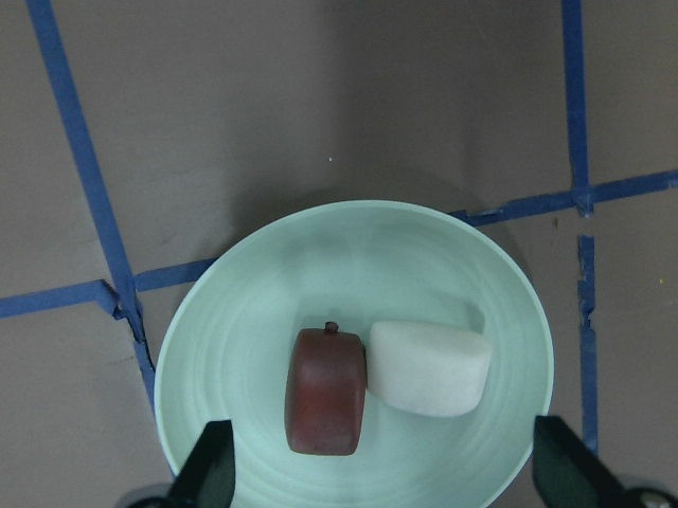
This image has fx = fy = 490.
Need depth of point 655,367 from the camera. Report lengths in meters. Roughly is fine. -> ~0.29 m
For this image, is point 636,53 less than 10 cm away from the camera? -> no
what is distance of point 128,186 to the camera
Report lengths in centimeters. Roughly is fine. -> ~23 cm
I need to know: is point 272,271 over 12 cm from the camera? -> yes
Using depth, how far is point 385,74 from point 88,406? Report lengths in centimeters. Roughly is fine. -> ~23 cm
